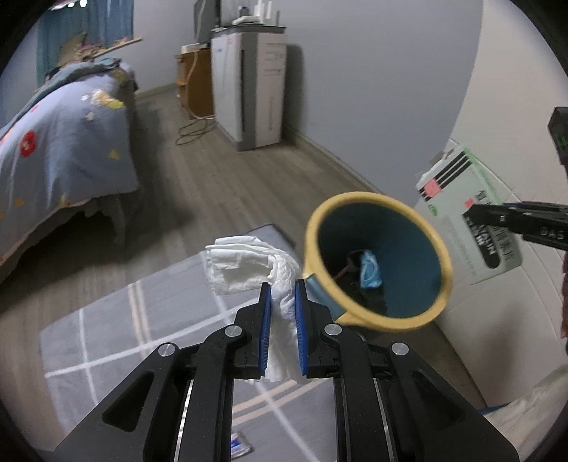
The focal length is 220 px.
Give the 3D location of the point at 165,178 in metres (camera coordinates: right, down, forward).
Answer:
(-0.509, -0.242, 0.816)

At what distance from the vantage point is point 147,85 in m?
1.933

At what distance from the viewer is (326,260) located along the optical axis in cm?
47.1

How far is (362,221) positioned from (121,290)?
1.487ft

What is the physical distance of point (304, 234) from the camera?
2.180 feet

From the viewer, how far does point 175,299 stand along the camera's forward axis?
0.269 m

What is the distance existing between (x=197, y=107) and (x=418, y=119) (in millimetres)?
1338

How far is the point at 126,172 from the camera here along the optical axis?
47.8 centimetres

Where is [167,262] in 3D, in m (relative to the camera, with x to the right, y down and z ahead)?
(-0.337, 0.079, 0.563)

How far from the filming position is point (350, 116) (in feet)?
2.235

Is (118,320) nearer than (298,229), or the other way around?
(118,320)

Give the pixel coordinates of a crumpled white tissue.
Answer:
[248, 265]

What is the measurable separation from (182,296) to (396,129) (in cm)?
69.1

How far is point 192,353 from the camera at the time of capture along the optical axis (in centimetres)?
7.0

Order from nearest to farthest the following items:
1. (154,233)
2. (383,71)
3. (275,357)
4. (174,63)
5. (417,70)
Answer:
1. (275,357)
2. (417,70)
3. (383,71)
4. (154,233)
5. (174,63)

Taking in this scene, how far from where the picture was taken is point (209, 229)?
65.3 centimetres

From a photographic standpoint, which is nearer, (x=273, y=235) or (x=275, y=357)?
(x=275, y=357)

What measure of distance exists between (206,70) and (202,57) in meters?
0.103
